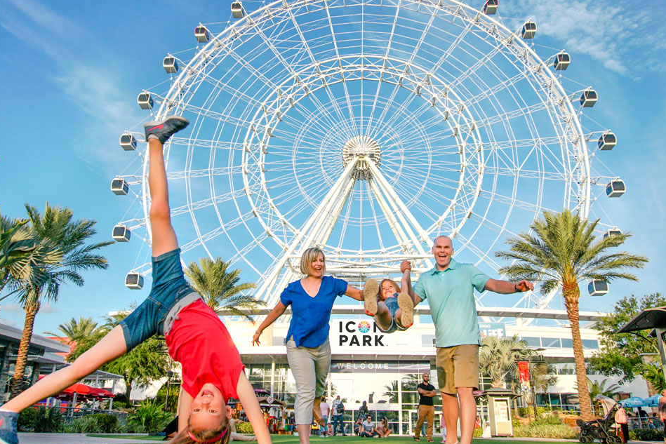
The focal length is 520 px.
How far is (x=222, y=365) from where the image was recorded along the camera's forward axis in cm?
270

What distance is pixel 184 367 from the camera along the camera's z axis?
112 inches

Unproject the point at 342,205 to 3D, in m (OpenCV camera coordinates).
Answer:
(0.52, -0.93, 29.37)

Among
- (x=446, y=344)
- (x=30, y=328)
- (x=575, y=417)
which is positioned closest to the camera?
(x=446, y=344)

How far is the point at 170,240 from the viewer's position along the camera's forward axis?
3.01 metres

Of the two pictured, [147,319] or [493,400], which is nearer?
[147,319]

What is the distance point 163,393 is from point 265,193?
12.2 metres

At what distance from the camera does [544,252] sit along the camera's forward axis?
1986 cm

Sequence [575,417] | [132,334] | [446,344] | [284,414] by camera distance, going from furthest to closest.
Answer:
[284,414] > [575,417] > [446,344] > [132,334]

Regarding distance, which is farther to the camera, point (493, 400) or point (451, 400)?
point (493, 400)

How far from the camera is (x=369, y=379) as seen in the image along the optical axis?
31.9m

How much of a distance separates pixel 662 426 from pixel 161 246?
19.5 m

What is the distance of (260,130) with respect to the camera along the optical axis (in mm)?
29841

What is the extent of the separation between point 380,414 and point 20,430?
20.9m

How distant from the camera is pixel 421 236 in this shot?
2781 cm

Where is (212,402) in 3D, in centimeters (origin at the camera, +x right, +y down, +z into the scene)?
(-54, 82, 236)

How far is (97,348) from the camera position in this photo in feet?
8.69

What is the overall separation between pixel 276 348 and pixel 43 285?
638 inches

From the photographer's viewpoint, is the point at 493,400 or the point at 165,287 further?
the point at 493,400

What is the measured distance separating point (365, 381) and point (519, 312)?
1422cm

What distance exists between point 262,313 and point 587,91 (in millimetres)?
20474

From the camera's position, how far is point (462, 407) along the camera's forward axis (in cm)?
423

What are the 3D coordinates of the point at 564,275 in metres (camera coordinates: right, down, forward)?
(8.68, 1.99, 19.53)
